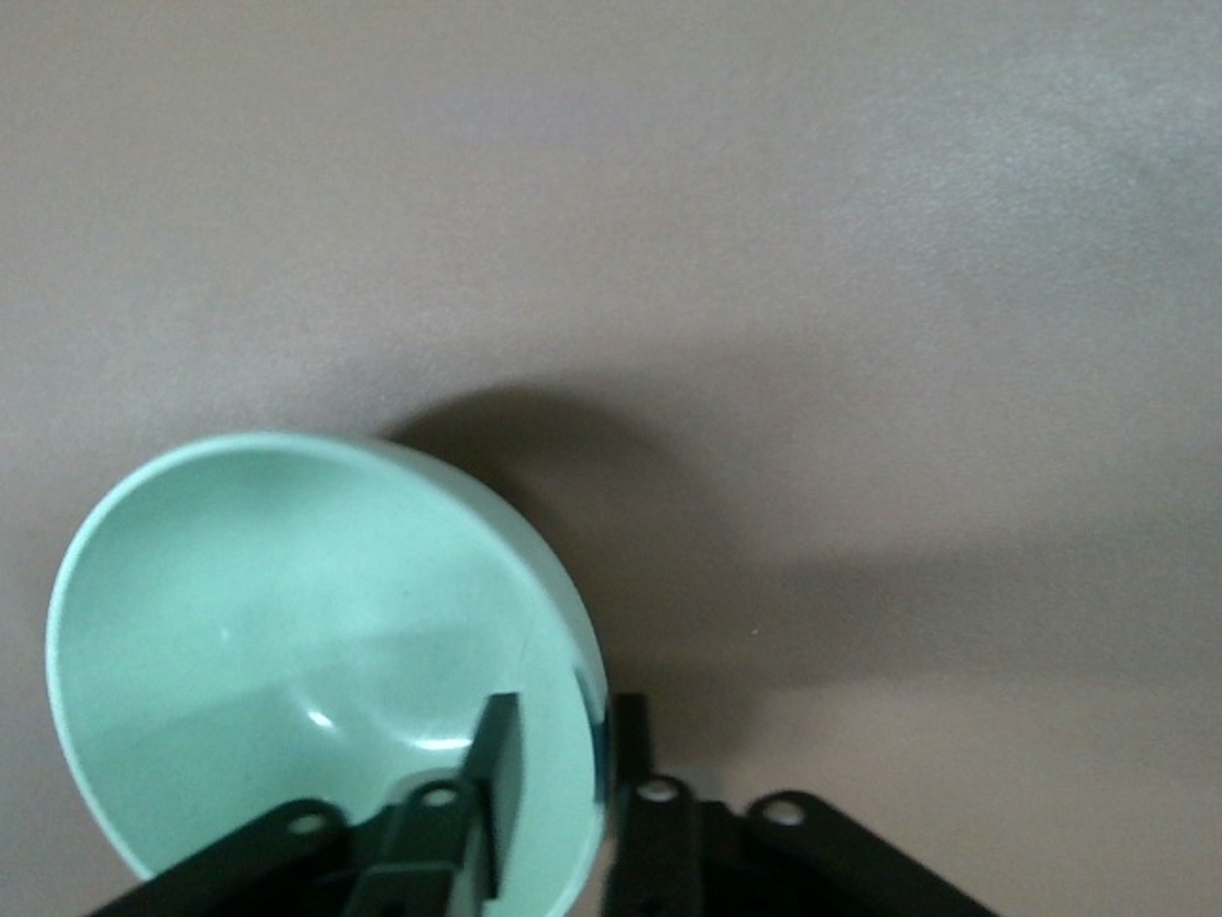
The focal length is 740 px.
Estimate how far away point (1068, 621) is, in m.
0.180
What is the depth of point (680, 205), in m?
0.180
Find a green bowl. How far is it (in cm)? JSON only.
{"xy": [291, 616], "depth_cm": 19.9}
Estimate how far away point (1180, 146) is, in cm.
15.6
